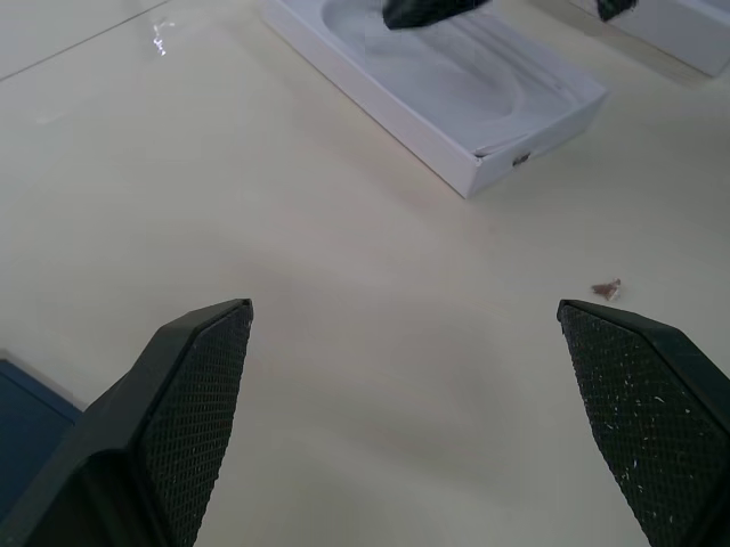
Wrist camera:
(1) For this image, determine the depth of the spot at pixel (411, 127). I need it in cm. Reply in plain English.
Solution: The camera's distance to the spot at pixel (411, 127) comes out to 20.8 cm.
(2) What is the distance between the spot at pixel (411, 127) and the spot at pixel (699, 373), measured point to point (cm)? Reply in plain English.
Solution: In the real scene, the spot at pixel (411, 127) and the spot at pixel (699, 373) are separated by 16.7 cm, point to point.
(3) The spot at pixel (560, 62): more than 40 cm from the lens or not?
Solution: No.
(4) Give the depth of the spot at pixel (699, 373) relative to the camera. I need it in cm. Reply in plain English.
Solution: From the lens, the spot at pixel (699, 373) is about 6.5 cm away.
(5) Please report the distance between the lens and the spot at pixel (492, 155). I need it in cm. Reply in plain English.
Solution: The spot at pixel (492, 155) sits 19.5 cm from the camera.
(6) I'd like to know how much farther the spot at pixel (327, 127) is than the spot at pixel (653, 394) from where the camera is. I need it in cm. Reply in plain English.
Solution: Relative to the spot at pixel (653, 394), the spot at pixel (327, 127) is further back by 14.9 cm.
(7) Please tell me the depth of the spot at pixel (650, 423) as seen from the camera. I need it in cm. Reply in plain English.
Solution: The estimated depth of the spot at pixel (650, 423) from the camera is 7.1 cm.
(8) In three-dimensional space, how far apart are the spot at pixel (560, 62) and the spot at pixel (650, 423) (cm)? Reply in plain English.
Solution: The distance separating the spot at pixel (560, 62) and the spot at pixel (650, 423) is roughly 21.2 cm.
